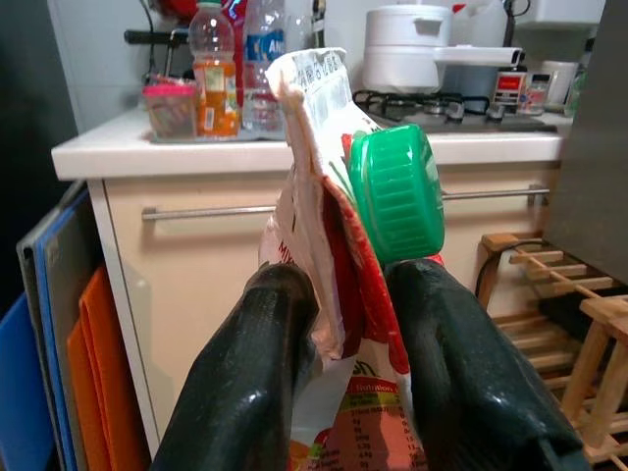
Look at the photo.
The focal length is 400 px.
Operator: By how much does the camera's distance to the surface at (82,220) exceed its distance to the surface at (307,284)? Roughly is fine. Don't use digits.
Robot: Forty-four centimetres.
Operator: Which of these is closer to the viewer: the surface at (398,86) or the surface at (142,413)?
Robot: The surface at (142,413).
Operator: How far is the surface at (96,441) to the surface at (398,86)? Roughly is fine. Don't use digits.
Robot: Eighty-two centimetres.
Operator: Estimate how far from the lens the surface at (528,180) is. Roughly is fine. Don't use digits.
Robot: Sixty-five centimetres.
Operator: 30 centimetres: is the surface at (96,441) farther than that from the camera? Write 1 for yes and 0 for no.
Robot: 1
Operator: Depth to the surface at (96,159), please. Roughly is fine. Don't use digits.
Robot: Forty-seven centimetres.
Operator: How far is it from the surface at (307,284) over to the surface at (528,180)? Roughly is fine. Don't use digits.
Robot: Sixty-seven centimetres.
